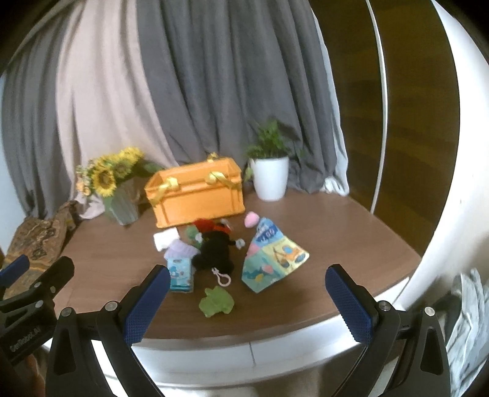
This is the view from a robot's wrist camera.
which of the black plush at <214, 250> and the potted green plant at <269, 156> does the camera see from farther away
the potted green plant
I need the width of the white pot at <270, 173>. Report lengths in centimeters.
Somewhere near 11.8 centimeters.
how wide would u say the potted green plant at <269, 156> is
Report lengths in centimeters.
13.7 centimeters wide.
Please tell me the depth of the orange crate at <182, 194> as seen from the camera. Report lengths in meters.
Around 0.524 meters.
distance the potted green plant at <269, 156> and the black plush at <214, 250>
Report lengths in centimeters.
It's about 37.3 centimeters.
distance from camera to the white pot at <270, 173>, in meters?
About 0.604 meters.
